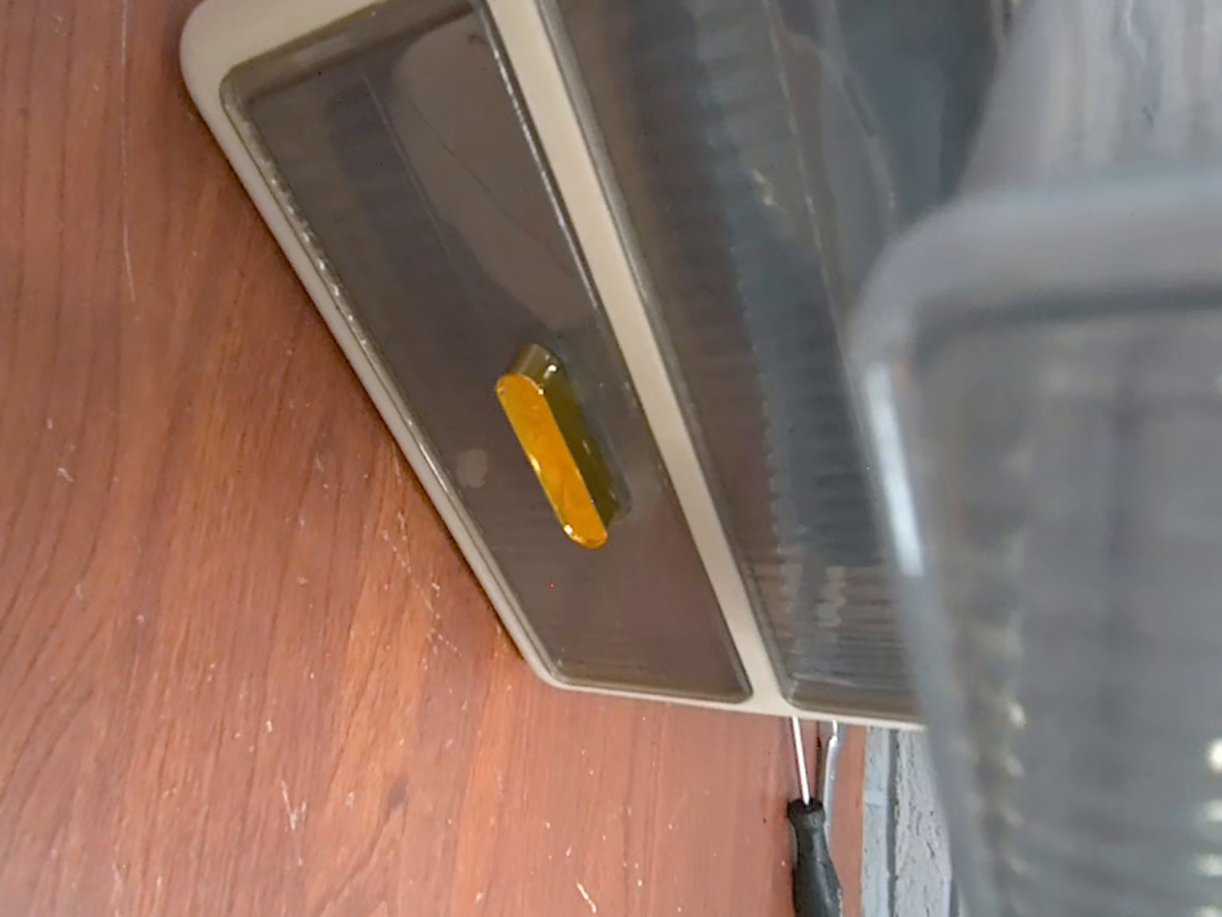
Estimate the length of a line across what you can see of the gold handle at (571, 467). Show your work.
Real size ~ 4.7 cm
Edges: (518, 358), (606, 538)
Size in the image = sqrt((606 - 518)**2 + (538 - 358)**2) = 200 px
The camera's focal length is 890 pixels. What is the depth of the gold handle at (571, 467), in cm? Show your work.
Depth = focal length * real size / size in the image = 890 * 4.7 / 200 = 20.9 cm
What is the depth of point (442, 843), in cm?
25.5
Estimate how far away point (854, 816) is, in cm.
63.7
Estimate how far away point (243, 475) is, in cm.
20.1
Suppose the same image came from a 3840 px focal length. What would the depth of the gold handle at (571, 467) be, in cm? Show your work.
Depth = focal length * real size / size in the image = 3840 * 4.7 / 200 = 90.2 cm
